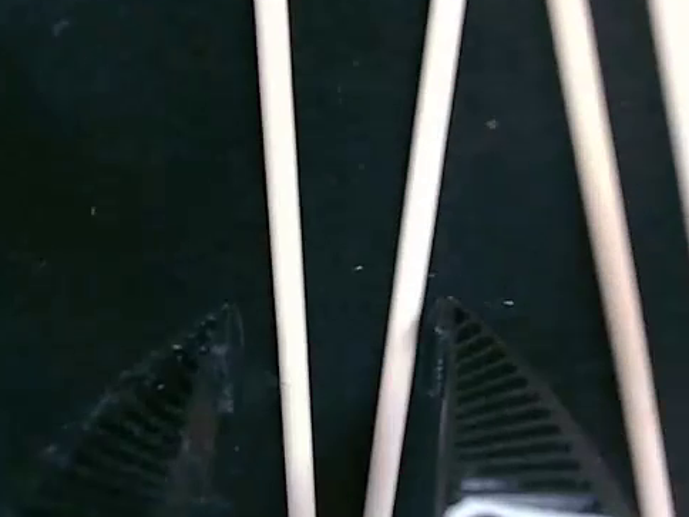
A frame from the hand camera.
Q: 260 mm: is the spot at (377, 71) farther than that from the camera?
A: No.
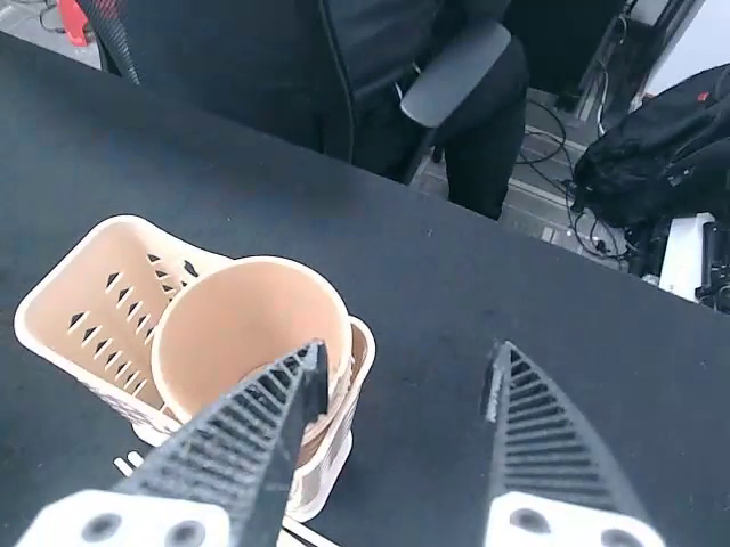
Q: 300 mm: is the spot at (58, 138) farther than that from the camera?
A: Yes.
